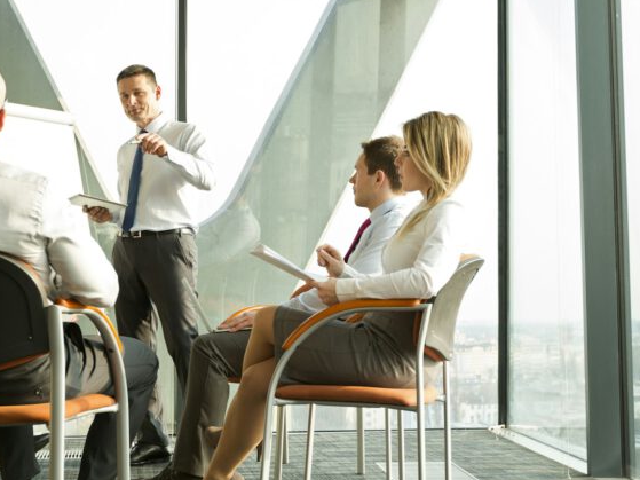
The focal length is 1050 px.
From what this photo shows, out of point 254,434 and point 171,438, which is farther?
point 171,438

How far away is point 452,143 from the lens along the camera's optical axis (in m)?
3.03

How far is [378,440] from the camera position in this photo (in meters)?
5.16

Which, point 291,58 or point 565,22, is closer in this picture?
point 565,22

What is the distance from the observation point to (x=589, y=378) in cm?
417

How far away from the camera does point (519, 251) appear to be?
543cm

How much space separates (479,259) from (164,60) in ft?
10.4

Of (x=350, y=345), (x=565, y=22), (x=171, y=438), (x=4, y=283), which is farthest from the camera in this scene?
(x=171, y=438)

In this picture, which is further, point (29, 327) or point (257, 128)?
point (257, 128)

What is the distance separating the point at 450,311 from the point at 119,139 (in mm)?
3080

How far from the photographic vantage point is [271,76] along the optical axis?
575 cm

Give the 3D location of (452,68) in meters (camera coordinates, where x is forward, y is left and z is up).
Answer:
(5.79, -0.72, 0.94)

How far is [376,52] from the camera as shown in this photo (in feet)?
19.1

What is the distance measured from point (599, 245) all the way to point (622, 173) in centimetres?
29

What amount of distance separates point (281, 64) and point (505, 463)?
97.1 inches

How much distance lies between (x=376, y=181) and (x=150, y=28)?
260 cm

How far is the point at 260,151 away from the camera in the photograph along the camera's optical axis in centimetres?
571

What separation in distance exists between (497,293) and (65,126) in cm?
246

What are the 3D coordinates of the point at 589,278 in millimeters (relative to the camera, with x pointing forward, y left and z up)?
(4161, -1045, -151)

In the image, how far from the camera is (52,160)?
5557mm

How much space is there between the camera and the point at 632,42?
3964 mm

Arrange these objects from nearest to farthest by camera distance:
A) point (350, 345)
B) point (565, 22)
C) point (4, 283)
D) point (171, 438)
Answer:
point (4, 283) < point (350, 345) < point (565, 22) < point (171, 438)

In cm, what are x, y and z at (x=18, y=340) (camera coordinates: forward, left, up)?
(223, 65, -22)
